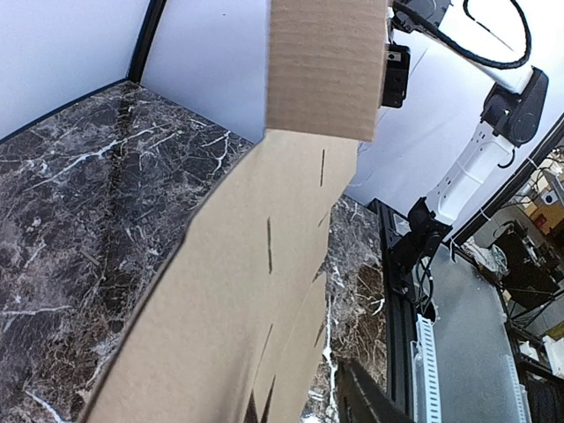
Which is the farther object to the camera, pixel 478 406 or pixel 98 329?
pixel 478 406

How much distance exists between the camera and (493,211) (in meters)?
0.686

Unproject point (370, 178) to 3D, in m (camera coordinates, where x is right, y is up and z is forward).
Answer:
(0.247, 0.088, 0.751)

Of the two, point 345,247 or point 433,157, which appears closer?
point 345,247

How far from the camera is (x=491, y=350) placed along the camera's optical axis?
0.549m

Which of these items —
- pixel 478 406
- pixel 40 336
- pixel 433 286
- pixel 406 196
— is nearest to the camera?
pixel 40 336

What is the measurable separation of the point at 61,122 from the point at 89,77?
0.159m

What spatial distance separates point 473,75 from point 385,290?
525 mm

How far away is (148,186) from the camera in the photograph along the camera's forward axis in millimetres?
439

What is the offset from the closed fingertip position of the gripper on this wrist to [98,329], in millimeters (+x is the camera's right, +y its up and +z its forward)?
(-188, -68, 172)

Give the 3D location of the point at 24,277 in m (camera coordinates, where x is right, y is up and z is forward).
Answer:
(-0.279, -0.072, 0.251)

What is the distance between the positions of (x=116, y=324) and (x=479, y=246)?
12.551ft

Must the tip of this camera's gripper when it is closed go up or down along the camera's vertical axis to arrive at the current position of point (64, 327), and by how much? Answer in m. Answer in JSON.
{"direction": "down", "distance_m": 0.064}

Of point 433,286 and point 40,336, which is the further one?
point 433,286

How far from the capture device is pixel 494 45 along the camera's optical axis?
0.295 meters

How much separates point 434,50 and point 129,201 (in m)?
0.665

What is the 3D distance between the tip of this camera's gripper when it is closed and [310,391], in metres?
0.280

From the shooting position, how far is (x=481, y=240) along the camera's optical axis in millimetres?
3093

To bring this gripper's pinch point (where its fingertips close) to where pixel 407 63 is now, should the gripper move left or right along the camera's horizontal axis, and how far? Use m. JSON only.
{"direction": "right", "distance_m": 0.135}

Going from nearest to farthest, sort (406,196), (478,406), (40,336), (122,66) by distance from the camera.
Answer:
(40,336) < (478,406) < (122,66) < (406,196)

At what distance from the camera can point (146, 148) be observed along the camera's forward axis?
0.497 metres

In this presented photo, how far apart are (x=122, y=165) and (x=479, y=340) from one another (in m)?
0.828

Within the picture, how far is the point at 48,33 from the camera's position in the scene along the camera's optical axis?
1.124ft

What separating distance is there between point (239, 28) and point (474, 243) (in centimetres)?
350.1

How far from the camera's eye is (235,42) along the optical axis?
61.6 cm

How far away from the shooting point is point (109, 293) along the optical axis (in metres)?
0.299

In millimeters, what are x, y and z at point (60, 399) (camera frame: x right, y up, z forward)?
(-201, -175, 195)
